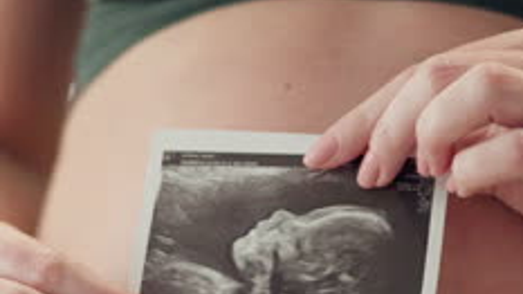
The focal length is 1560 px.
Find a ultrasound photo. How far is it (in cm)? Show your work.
Pixel: (286, 254)
Endpoints: (140, 218), (434, 292)
Span in the image = √((434 - 140)² + (292 - 218)²) = 303 px
Real span ≈ 11.0 cm
Distance = focal length × real span / span in the image = 1560 × 11.0 / 303 = 56.6 cm
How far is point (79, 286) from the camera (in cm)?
55.2
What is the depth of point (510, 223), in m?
0.582
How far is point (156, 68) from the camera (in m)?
0.643
